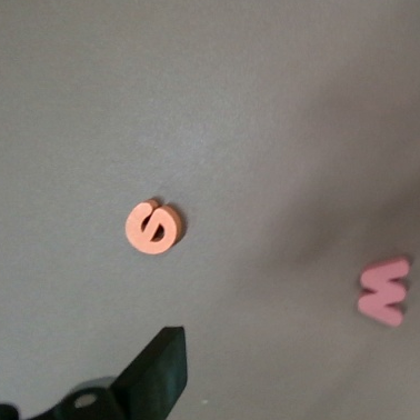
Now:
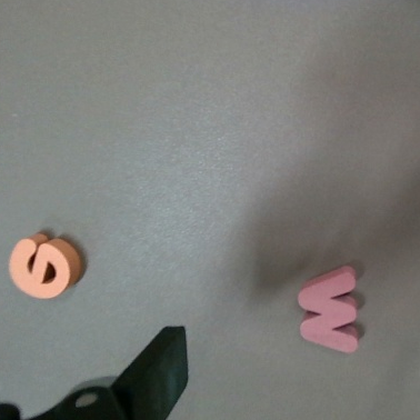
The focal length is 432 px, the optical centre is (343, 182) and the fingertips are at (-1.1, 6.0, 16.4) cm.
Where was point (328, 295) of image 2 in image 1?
[386, 277]
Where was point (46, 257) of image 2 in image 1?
[158, 219]
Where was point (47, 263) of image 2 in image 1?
[158, 225]
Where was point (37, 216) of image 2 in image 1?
[152, 184]
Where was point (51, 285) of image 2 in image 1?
[158, 243]
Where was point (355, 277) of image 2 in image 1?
[408, 265]
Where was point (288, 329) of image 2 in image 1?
[346, 303]
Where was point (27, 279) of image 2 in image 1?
[139, 236]
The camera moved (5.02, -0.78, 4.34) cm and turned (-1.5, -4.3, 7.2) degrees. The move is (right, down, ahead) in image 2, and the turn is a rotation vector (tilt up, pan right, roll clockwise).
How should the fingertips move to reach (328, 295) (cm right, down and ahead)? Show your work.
In image 1: (386, 277)
Lens distortion: small
Corrected for the turn = (386, 277) rotated by (1.5, 4.3, -7.2) degrees = (430, 258)
Disparity in x = 430 - 328 = 102 px
Pixels from centre = 430 - 343 = 87 px
Depth = (focal length × move right - pixels from centre × move ahead) / disparity = (432 × 5.02 - 87 × 4.34) / 102 = (2168.64 - 377.58) / 102 = 1791.06 / 102 = 17.6 cm
Right of the camera = (x - centre x) × depth / focal length = (328 - 343) × 17.6 / 432 = -0.6 cm
Down from the camera = (y - centre y) × depth / focal length = (295 - 182) × 17.6 / 432 = 4.6 cm
Offset = (right, down, depth) - fingertips = (-0.6, 4.6, 17.6) - (-1.1, 6.0, 16.4) = (0.5, -1.4, 1.2) cm
Between the fingers? maybe
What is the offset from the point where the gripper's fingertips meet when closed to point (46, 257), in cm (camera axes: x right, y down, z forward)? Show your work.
In image 1: (158, 219)
Lens distortion: small
Corrected for the turn = (158, 219) rotated by (1.5, 4.3, -7.2) degrees = (201, 227)
Disparity in x = 201 - 46 = 155 px
Pixels from centre = 201 - 343 = -142 px
Depth = (focal length × move right - pixels from centre × move ahead) / disparity = (432 × 5.02 - (-142) × 4.34) / 155 = (2168.64 - (-616.28)) / 155 = 2784.92 / 155 = 18.0 cm
Right of the camera ≈ -12.6 cm
Down from the camera ≈ 3.1 cm
Offset = (right, down, depth) - fingertips = (-12.6, 3.1, 18.0) - (-1.1, 6.0, 16.4) = (-11.5, -2.9, 1.6) cm
Between the fingers? no
